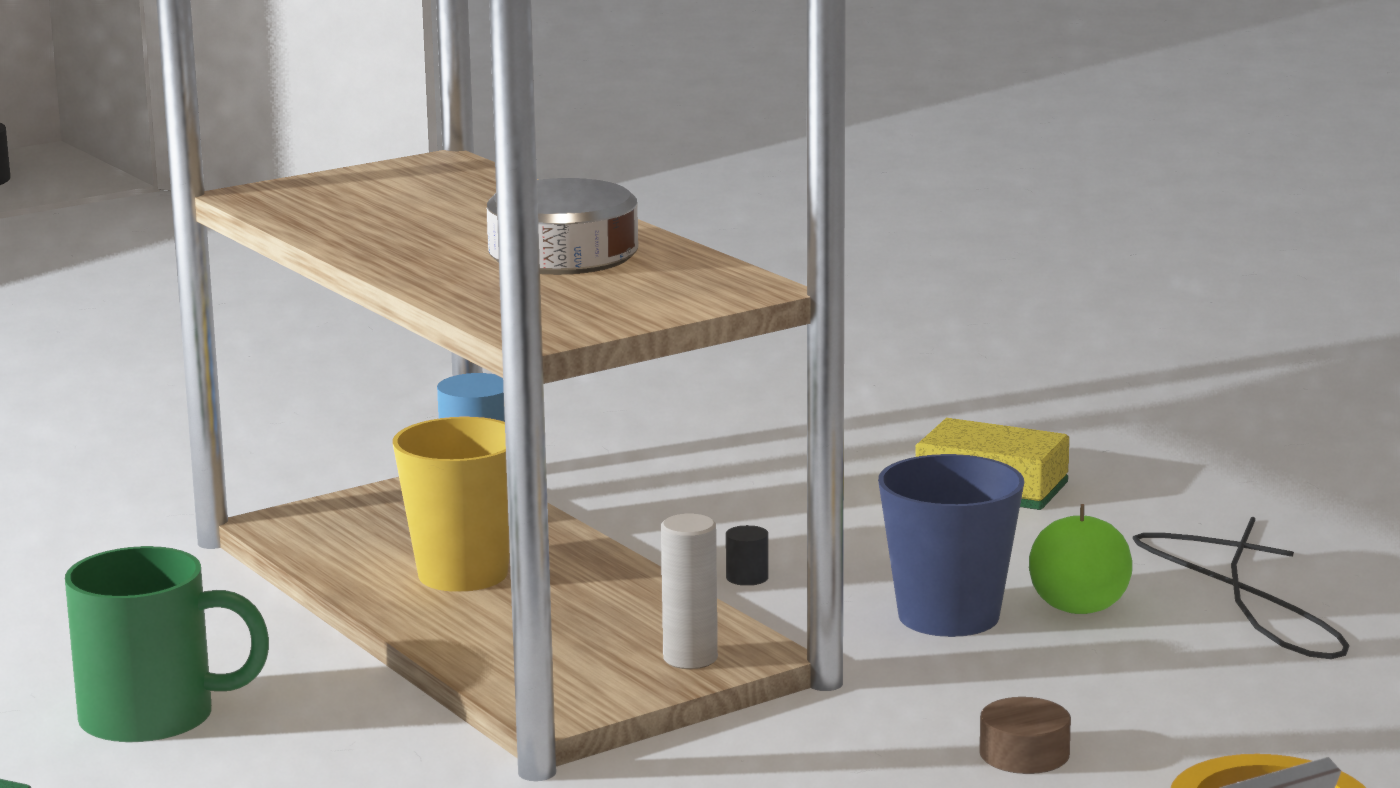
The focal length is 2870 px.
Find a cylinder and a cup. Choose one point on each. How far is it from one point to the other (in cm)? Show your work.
Cylinder: pixel (747, 555), depth ≈ 176.1 cm
Cup: pixel (456, 500), depth ≈ 169.8 cm
Gap across the image ≈ 17.7 cm
Depth gap = 176.1 − 169.8 = 6.3 cm
Distance = √(gap across the image² + depth gap²) = √(17.7² + 6.3²) = 18.8 cm
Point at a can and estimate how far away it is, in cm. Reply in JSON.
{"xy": [579, 225], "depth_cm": 158.4}
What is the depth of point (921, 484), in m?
1.729
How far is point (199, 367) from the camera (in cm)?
179.6
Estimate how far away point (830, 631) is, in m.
1.611
